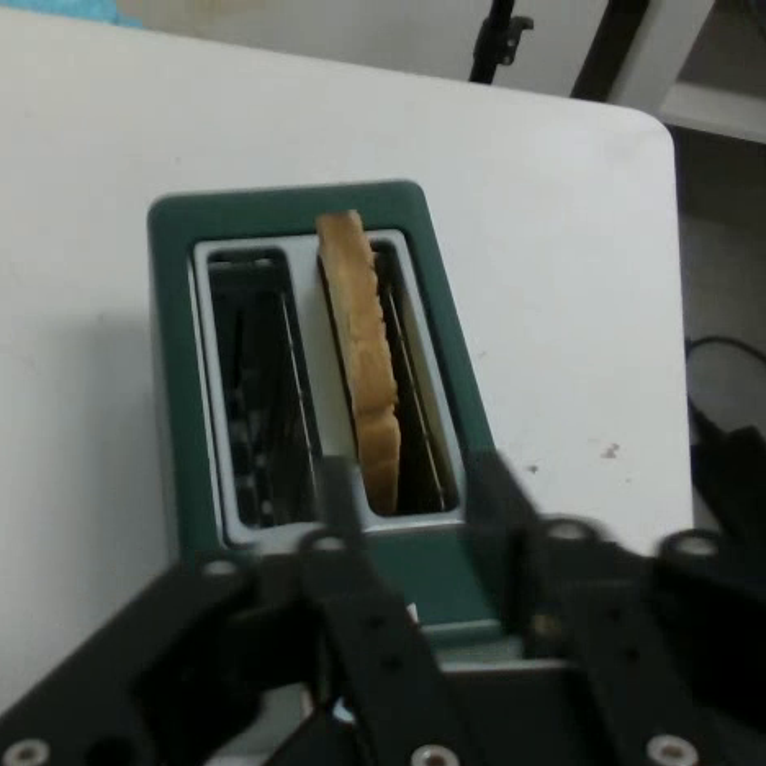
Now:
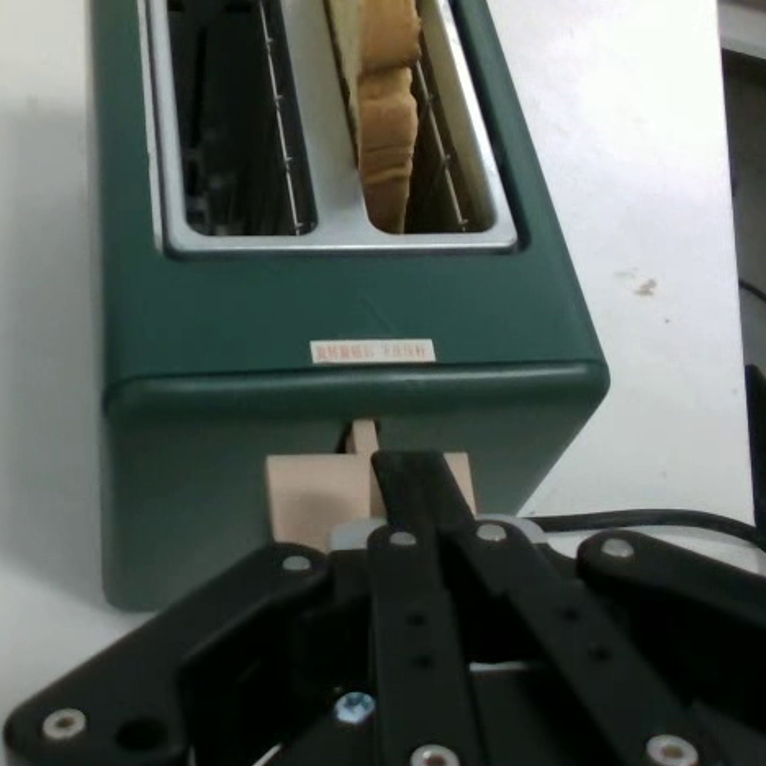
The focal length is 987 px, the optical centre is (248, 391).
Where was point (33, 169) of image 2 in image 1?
[105, 376]
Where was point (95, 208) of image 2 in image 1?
[172, 494]
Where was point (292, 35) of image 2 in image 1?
[307, 345]
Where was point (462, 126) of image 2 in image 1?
[435, 415]
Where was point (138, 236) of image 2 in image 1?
[204, 524]
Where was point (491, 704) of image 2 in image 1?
on the gripper
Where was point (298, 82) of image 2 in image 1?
[314, 388]
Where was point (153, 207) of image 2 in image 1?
[214, 505]
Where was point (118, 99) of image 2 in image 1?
[185, 413]
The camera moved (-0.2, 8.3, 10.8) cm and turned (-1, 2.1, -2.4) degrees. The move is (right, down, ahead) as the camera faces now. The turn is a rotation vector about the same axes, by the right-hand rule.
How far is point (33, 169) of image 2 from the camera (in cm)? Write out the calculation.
In image 1: (105, 376)
Lens distortion: small
Without the rotation = (105, 376) rotated by (1, -2.1, 2.4) degrees = (69, 352)
Parallax in y = 352 - 169 = 183 px
Pixels from centre = 352 - 391 = -39 px
Depth = (focal length * move down - pixels from centre * move ahead) / parallax = (987 * 8.3 - (-39) * 10.8) / 183 = (8192.1 - (-421.2)) / 183 = 8613.3 / 183 = 47.1 cm
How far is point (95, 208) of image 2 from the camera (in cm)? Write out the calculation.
In image 1: (172, 494)
Lens distortion: small
Without the rotation = (172, 494) rotated by (1, -2.1, 2.4) degrees = (132, 473)
Parallax in y = 473 - 208 = 265 px
Pixels from centre = 473 - 391 = 82 px
Depth = (focal length * move down - pixels from centre * move ahead) / parallax = (987 * 8.3 - 82 * 10.8) / 265 = (8192.1 - 885.6) / 265 = 7306.5 / 265 = 27.6 cm
